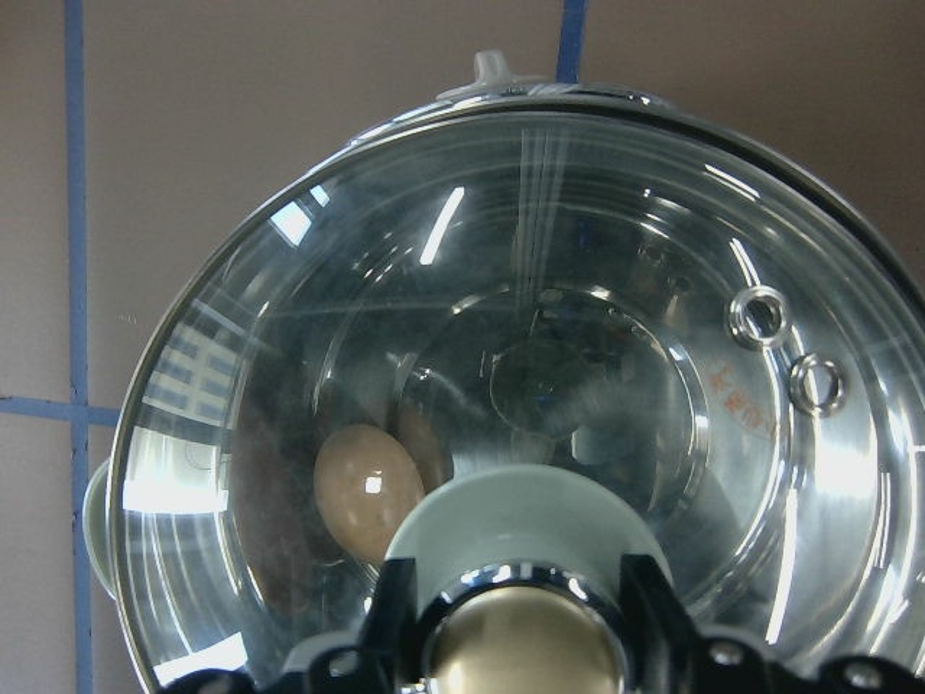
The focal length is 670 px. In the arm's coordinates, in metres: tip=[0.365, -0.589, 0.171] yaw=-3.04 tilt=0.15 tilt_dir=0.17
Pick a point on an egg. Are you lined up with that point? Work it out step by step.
Egg: at (367, 477)
Going straight down, the gripper lands at: (516, 593)
Offset right in the image ≈ -0.063 m
Offset up in the image ≈ -0.002 m
Image right, in the arm's axes = (cos(yaw), sin(yaw)) = (cos(-3.04), sin(-3.04)) = (-0.995, -0.101)
Image up, in the arm's axes = (-sin(yaw), cos(yaw)) = (0.101, -0.995)
Move = offset right · image right + offset up · image up = -0.063 · (-0.995, -0.101) + (-0.002) · (0.101, -0.995) = (0.062, 0.008) m
New position = tip + move = (0.365, -0.589) + (0.062, 0.008) = (0.427, -0.581) m
Distance to move = √(0.062² + 0.008²) = 0.063 m
Lined up (within 0.02 m)? 0.063 ≥ 0.02, so no
